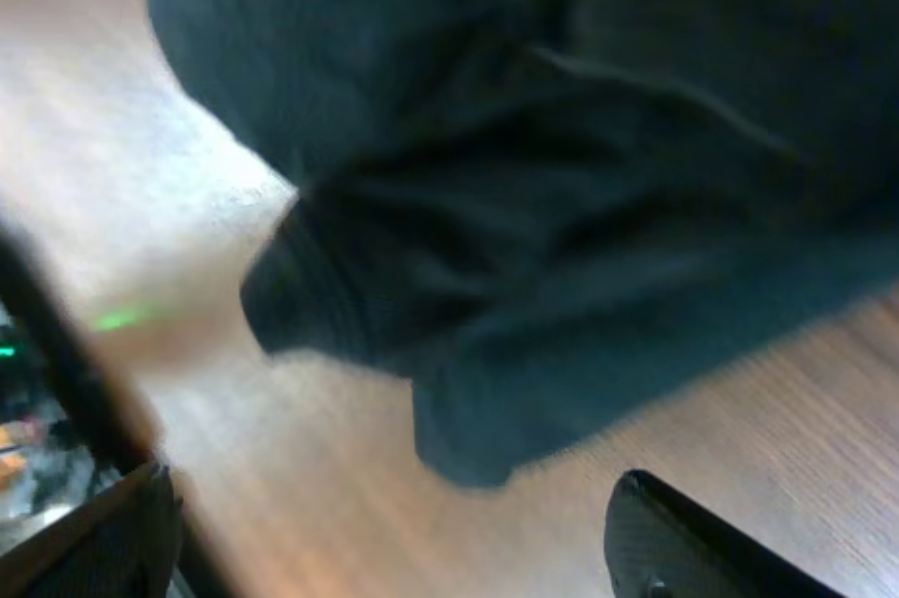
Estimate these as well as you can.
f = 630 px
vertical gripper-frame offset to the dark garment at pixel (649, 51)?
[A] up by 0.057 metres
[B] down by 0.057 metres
A
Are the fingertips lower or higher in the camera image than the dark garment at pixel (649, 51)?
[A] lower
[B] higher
A
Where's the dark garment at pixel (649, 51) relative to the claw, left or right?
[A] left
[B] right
B
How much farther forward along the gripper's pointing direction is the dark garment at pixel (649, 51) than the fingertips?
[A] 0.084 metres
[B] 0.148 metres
A
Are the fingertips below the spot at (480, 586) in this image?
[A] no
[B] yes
A
